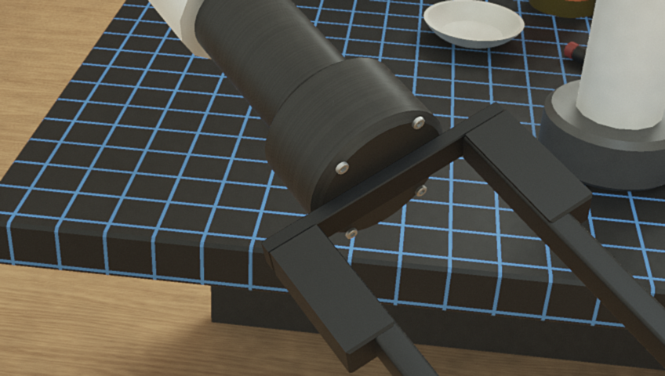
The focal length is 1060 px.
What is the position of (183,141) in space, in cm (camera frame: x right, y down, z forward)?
(-9.5, -3.0, 67.0)

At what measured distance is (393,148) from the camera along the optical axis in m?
0.396

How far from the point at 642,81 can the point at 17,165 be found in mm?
375

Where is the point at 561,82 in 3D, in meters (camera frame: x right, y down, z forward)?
(0.166, -0.076, 0.768)

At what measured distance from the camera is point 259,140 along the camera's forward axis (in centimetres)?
67.6

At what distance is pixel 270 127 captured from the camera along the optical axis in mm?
405

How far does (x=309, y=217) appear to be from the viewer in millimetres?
391

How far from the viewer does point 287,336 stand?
1491 millimetres

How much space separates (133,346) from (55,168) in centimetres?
85.9

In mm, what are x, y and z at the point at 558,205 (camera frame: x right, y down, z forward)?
(82, 6, 383)

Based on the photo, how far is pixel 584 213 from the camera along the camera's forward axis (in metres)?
0.390

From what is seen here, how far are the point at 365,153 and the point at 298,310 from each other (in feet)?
3.641

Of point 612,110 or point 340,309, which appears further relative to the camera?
point 612,110

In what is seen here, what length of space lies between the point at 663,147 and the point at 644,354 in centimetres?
89.7

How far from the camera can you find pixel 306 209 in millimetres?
404

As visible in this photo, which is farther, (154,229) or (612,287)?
(154,229)

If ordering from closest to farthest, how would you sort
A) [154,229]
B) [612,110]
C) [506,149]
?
[506,149] → [154,229] → [612,110]

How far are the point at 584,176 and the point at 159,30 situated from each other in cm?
34.9

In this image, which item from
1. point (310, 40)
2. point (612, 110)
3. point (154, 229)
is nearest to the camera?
point (310, 40)

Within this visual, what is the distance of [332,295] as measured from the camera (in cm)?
37.0

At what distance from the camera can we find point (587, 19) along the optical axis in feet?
2.845

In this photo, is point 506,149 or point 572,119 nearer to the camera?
point 506,149
